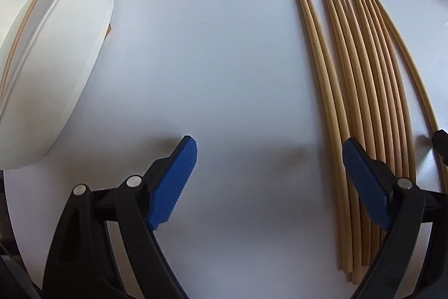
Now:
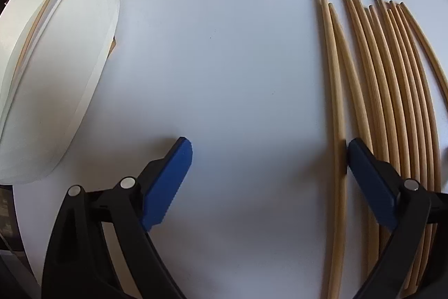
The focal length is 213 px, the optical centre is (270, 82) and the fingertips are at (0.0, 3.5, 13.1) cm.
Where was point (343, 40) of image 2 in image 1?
[320, 29]
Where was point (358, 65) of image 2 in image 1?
[334, 54]
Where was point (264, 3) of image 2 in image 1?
out of view
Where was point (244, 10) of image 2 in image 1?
[231, 2]
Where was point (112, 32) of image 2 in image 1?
[107, 24]
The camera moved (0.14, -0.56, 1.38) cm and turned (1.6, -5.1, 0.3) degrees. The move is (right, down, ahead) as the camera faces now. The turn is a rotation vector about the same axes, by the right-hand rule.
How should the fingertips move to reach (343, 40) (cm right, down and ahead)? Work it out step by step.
Same point in image 1: (320, 29)
Lens distortion: small
Without the rotation = (320, 29) rotated by (-1.6, 5.1, -0.3) degrees = (340, 34)
Disparity in y = 34 - 40 = -6 px, too small to triangulate
Depth by eye ~ 14.3 cm
Right of the camera ~ 5.2 cm
Down from the camera ~ -2.9 cm
Offset = (right, down, depth) - fingertips = (5.2, -2.9, 14.3) - (0.0, 3.5, 13.1) = (5.2, -6.4, 1.2) cm
Between the fingers? no
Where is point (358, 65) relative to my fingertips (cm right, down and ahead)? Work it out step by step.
Same point in image 1: (334, 54)
Lens distortion: small
Without the rotation = (334, 54) rotated by (-1.6, 5.1, -0.3) degrees = (355, 59)
Disparity in y = 59 - 65 = -6 px, too small to triangulate
Depth by eye ~ 13.9 cm
Right of the camera ~ 6.1 cm
Down from the camera ~ -1.1 cm
Offset = (right, down, depth) - fingertips = (6.1, -1.1, 13.9) - (0.0, 3.5, 13.1) = (6.1, -4.6, 0.8) cm
Between the fingers? no
